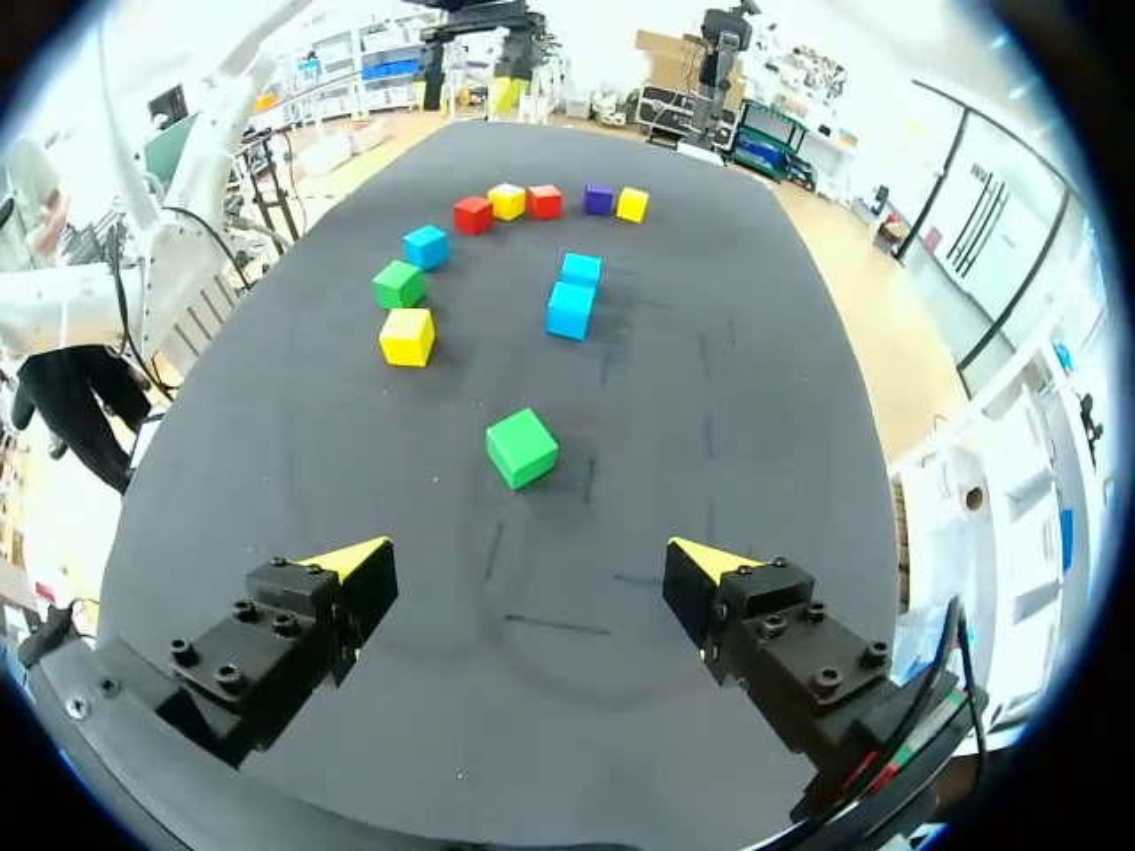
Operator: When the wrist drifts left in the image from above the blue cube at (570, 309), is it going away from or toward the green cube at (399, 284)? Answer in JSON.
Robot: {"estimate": "toward"}
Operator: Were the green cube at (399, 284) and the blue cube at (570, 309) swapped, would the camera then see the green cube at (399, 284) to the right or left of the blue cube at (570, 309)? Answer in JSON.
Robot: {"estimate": "right"}
